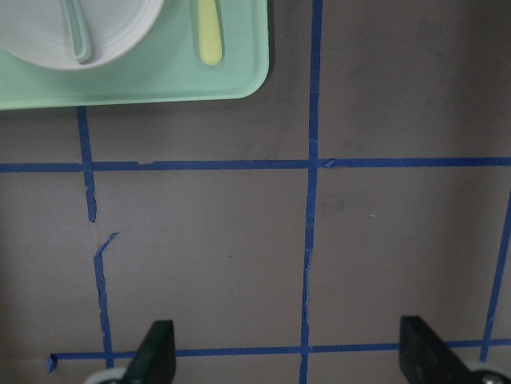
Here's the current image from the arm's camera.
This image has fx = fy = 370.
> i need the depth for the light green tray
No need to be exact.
37 centimetres
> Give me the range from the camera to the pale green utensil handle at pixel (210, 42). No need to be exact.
36 centimetres
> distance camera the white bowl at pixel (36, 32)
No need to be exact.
36 centimetres
